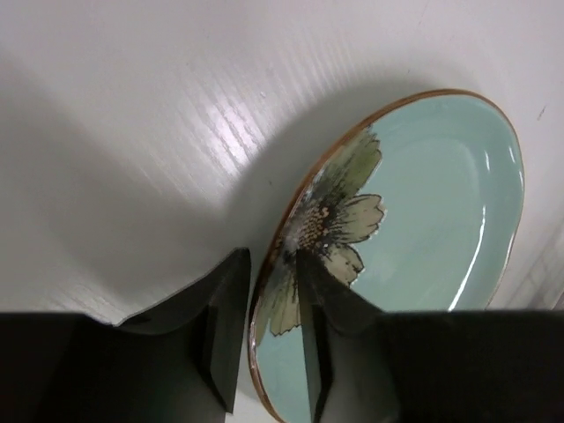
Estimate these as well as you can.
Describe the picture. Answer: A dark gripper is at the edge of a pale green plate with a brown rim and a painted flower, on a shiny light surface.
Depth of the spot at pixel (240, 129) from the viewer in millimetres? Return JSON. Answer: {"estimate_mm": 128}
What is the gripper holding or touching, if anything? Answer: Its fingers are positioned around the edge of a plate and appear to be gripping it.
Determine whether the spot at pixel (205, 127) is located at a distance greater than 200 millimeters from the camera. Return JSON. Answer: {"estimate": false}
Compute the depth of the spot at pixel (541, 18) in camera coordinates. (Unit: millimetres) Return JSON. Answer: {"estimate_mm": 205}
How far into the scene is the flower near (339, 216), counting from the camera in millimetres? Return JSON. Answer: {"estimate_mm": 159}
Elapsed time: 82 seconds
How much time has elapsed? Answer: 82 seconds
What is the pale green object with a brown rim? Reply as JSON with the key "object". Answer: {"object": "plate"}
